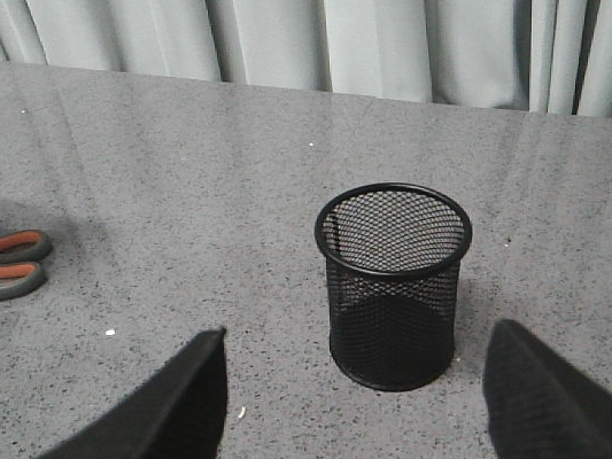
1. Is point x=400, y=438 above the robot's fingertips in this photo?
No.
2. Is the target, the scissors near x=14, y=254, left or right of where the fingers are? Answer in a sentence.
Relative to my fingers, the scissors near x=14, y=254 is on my left.
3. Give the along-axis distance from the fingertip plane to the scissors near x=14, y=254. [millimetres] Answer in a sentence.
In the pointing direction, the distance still to close between the jaws and the scissors near x=14, y=254 is 311 millimetres.
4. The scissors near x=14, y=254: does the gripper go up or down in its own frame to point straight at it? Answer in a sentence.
In the end effector's frame, pointing straight at the scissors near x=14, y=254 requires the gripper to move down.
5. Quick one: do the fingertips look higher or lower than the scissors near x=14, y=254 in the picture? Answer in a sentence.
The fingertips are lower in the picture.
